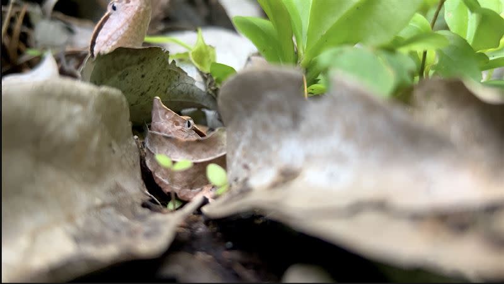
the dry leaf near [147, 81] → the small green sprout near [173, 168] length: 6 cm.
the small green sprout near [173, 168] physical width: 1 cm.
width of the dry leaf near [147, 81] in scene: 3 cm.
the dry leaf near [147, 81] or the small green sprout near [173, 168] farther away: The dry leaf.
